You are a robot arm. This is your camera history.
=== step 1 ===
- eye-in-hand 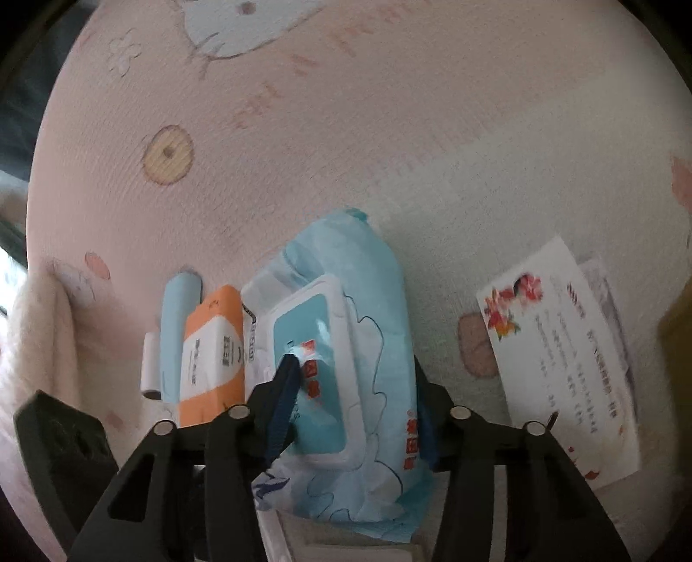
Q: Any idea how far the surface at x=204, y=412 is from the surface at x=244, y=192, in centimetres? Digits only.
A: 18.9
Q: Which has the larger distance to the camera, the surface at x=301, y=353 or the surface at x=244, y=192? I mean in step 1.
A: surface at x=244, y=192
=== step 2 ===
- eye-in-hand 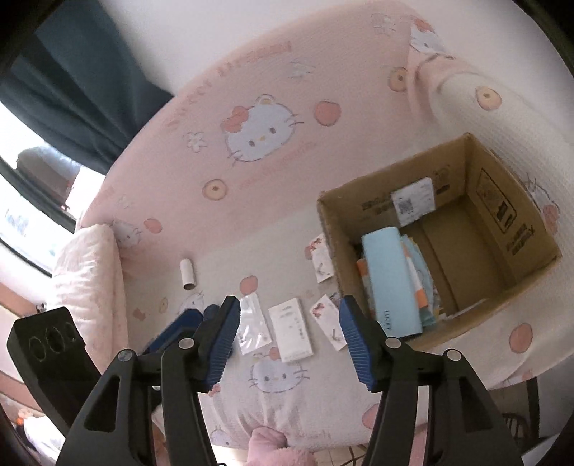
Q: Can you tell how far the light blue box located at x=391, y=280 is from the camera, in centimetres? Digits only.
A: 25.8
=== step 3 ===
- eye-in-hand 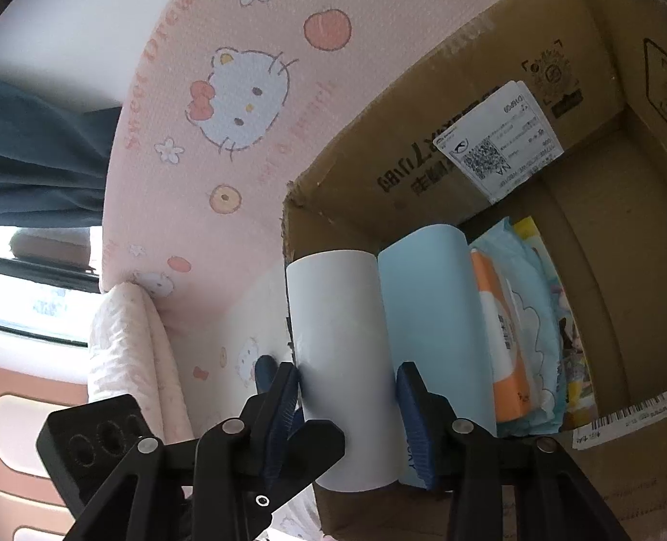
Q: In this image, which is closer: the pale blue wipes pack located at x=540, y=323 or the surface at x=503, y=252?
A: pale blue wipes pack located at x=540, y=323
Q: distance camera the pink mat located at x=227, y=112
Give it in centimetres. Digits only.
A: 39.0
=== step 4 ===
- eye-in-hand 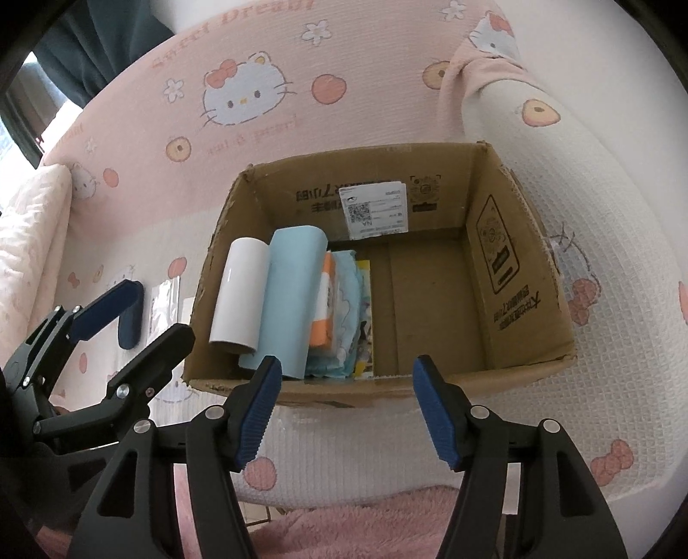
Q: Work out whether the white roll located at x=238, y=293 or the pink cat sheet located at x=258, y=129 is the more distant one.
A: pink cat sheet
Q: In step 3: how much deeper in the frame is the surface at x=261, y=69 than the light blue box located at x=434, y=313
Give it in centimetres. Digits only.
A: 19.0
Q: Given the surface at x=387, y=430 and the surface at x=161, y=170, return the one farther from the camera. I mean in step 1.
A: surface at x=161, y=170
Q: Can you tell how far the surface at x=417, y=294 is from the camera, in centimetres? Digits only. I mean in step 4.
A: 36.0
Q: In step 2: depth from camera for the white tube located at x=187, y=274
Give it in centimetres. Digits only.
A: 63.5
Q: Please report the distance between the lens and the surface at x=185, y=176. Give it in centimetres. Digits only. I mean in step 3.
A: 47.4
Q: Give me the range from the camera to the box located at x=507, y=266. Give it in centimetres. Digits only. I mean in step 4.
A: 22.3
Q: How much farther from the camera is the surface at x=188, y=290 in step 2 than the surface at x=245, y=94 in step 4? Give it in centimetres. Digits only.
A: 26.8
